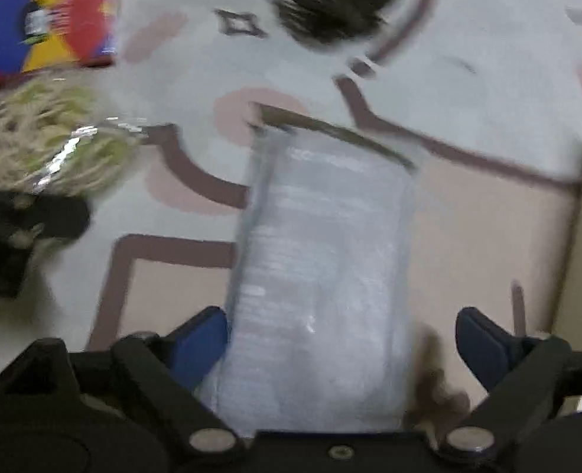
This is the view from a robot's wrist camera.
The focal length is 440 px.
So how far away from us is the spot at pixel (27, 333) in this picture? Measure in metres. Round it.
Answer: approximately 0.16 metres
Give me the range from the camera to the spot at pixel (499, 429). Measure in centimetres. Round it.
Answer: approximately 6 centimetres
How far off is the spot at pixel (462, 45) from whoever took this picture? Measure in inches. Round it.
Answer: approximately 10 inches
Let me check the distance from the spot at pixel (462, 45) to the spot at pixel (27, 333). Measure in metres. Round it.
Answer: approximately 0.29 metres
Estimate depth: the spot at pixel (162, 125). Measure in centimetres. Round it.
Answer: approximately 21 centimetres
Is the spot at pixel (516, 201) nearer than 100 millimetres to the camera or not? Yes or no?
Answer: no
